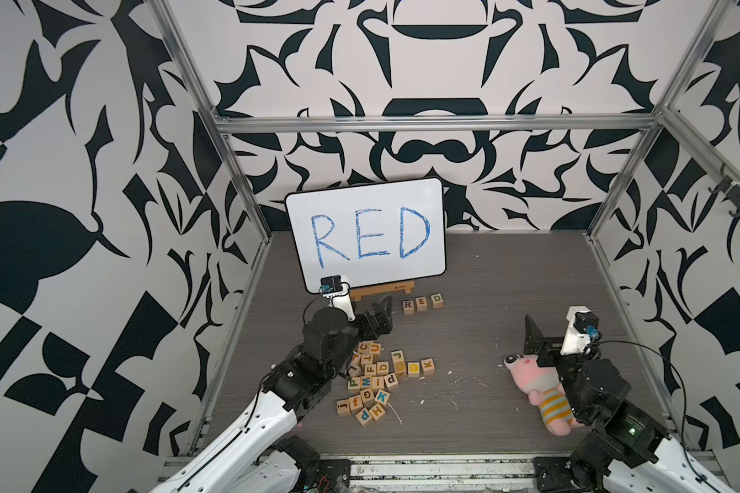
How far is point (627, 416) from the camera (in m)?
0.557
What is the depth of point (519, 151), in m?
1.040
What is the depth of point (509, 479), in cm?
76.5
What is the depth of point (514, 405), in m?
0.857
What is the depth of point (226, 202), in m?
1.031
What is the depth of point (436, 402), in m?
0.868
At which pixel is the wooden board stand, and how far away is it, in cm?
(407, 287), 103.7 cm
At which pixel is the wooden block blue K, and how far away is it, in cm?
(382, 396), 84.2 cm
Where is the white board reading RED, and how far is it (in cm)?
(358, 236), 95.3 cm
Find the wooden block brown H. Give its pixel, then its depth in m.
(376, 411), 0.819 m
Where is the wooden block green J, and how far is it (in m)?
(397, 356), 0.906 m
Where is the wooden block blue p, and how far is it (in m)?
(364, 415), 0.818 m
